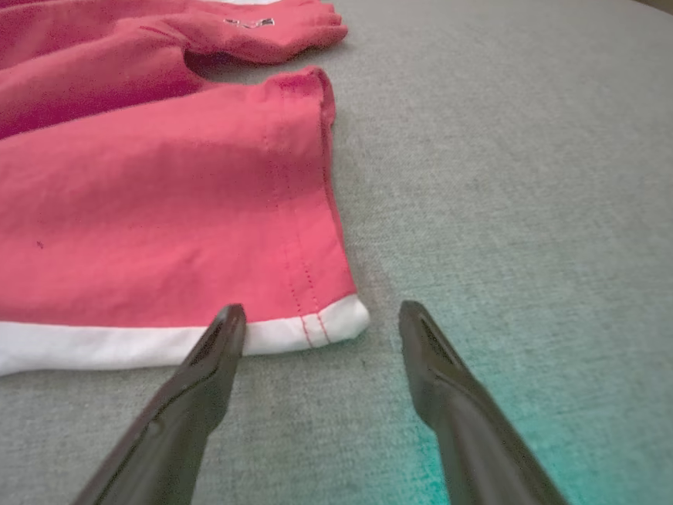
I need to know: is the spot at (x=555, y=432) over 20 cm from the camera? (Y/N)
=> N
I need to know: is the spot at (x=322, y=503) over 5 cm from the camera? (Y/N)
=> Y
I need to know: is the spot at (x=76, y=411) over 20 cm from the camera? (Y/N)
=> N
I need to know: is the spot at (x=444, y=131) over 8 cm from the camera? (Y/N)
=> Y
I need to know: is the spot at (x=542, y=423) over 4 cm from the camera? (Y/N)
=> Y
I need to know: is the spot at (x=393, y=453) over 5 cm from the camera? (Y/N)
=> Y
